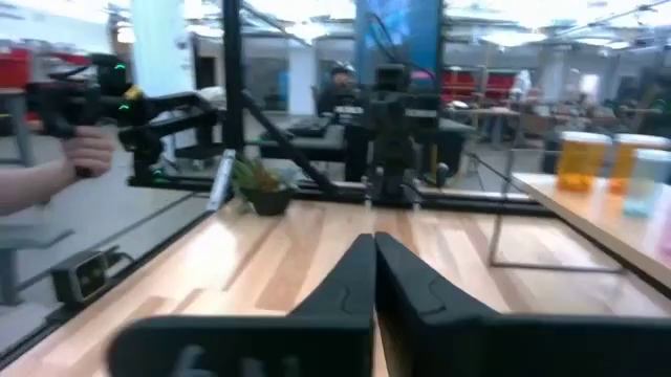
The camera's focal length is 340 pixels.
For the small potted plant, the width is 11.5 centimetres.
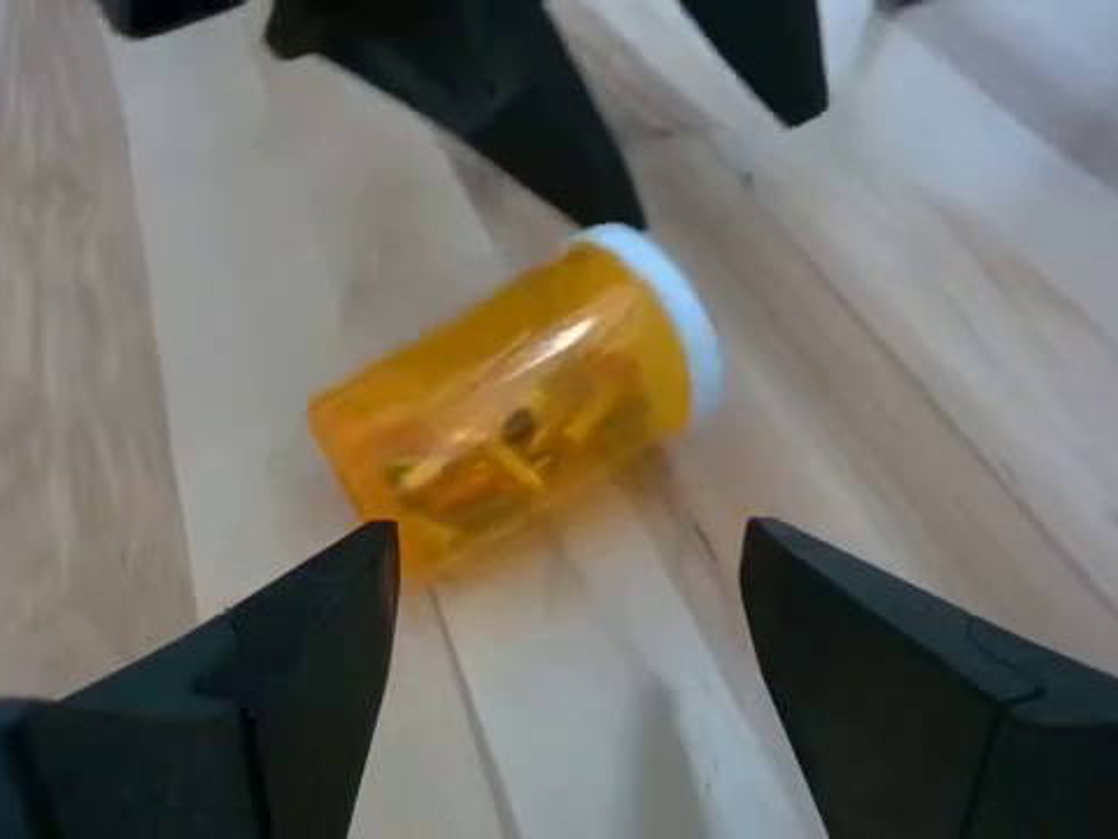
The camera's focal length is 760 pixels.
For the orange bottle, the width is 3.8 centimetres.
